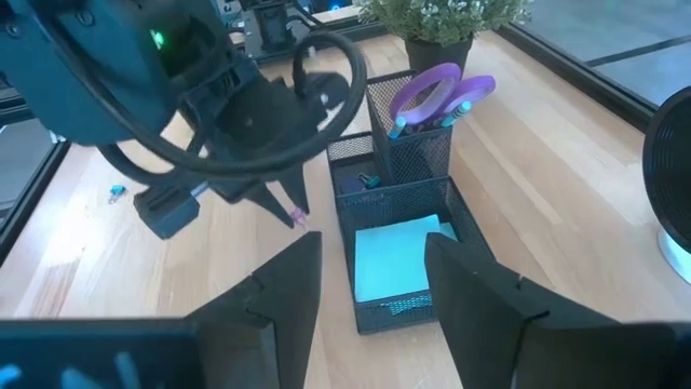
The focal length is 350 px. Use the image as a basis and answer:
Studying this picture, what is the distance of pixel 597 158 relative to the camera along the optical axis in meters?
0.357

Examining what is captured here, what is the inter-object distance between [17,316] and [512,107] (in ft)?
1.879

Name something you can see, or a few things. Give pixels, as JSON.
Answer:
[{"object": "clip", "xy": [297, 219]}]

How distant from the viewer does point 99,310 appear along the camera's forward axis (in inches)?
12.44

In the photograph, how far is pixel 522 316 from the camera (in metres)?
0.060

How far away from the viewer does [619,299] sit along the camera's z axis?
25.5 cm

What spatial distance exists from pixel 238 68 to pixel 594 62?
231.8 centimetres

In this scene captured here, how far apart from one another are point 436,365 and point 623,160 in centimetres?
28.6

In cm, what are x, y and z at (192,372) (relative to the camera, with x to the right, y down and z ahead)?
(-1.5, 1.8, 3.5)

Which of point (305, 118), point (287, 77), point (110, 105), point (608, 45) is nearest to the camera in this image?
point (110, 105)

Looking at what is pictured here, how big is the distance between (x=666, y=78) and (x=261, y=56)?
6.829ft

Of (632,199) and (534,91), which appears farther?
(534,91)

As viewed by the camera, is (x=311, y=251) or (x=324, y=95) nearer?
(x=311, y=251)

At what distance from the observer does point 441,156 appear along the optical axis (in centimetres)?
29.0

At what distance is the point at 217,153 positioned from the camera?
8.76 inches

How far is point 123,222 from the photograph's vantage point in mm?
396

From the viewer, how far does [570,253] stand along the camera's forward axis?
28.8 cm

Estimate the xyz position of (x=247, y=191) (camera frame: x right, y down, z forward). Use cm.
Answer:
(-7.0, -0.2, 25.4)
